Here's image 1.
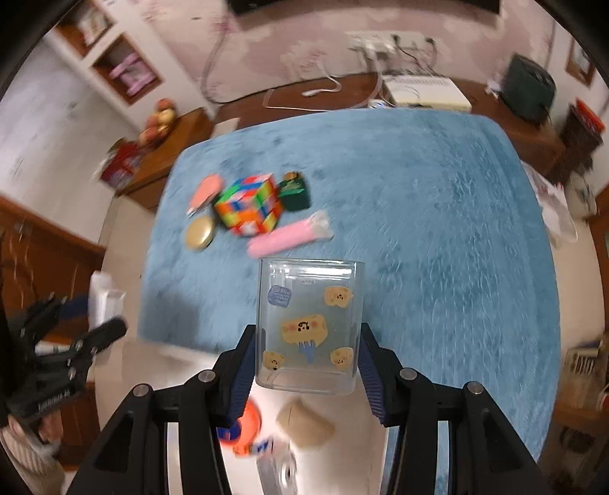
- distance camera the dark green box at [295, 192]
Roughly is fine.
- 270 mm
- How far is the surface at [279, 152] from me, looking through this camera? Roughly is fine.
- 341 mm
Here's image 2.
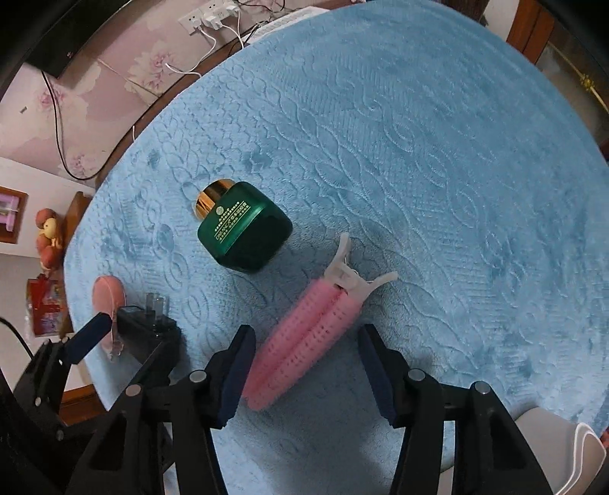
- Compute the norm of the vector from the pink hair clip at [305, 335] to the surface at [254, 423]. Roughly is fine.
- 82 mm
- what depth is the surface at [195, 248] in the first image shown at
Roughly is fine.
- 322 mm
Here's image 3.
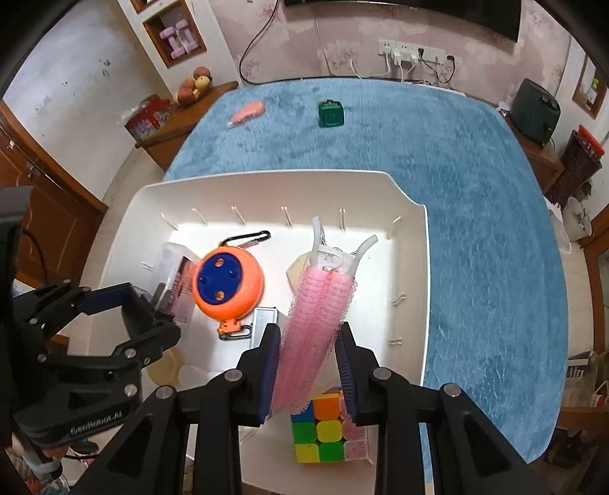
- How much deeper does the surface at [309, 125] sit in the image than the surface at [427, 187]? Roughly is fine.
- 75 mm
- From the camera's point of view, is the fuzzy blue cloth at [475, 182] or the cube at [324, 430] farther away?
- the fuzzy blue cloth
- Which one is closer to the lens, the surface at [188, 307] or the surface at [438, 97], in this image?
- the surface at [188, 307]
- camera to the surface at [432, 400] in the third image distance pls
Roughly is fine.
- 66 mm
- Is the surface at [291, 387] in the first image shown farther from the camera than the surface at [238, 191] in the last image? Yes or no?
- no
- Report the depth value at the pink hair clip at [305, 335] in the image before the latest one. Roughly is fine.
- 104 mm
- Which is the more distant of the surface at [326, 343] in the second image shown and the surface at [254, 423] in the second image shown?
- the surface at [254, 423] in the second image shown
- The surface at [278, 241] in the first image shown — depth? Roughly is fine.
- 277 mm
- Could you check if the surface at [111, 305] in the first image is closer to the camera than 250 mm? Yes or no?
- yes
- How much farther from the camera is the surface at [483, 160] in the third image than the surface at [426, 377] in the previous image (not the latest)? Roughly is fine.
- 183 mm
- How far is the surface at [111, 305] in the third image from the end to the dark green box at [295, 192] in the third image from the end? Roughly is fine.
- 229 mm
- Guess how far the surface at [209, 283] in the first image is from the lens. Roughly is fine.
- 308 mm
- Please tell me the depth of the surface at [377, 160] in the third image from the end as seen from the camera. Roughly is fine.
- 293 mm
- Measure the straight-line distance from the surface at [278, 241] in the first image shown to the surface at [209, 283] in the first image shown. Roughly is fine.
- 119 mm
